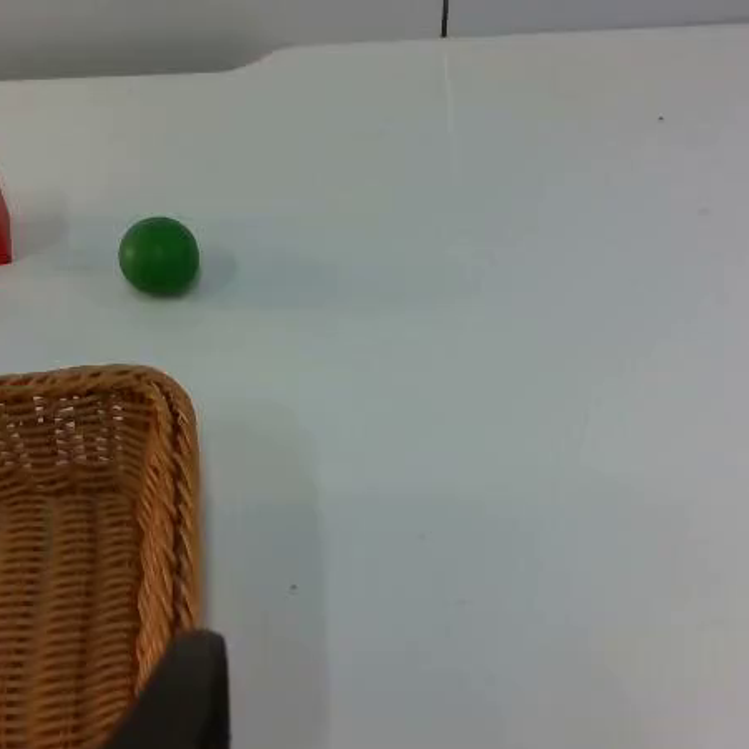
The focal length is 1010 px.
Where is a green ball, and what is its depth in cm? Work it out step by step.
Location: (158, 256)
Edge pixels: (118, 257), (200, 257)
Size in pixels = 200 - 118 = 82 px
True size: about 4.5 cm
Depth = focal length * true size / size in pixels = 1010 * 4.5 / 82 = 55.4 cm
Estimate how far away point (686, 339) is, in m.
0.531
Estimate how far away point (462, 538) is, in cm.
45.8
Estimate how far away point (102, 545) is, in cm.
45.7
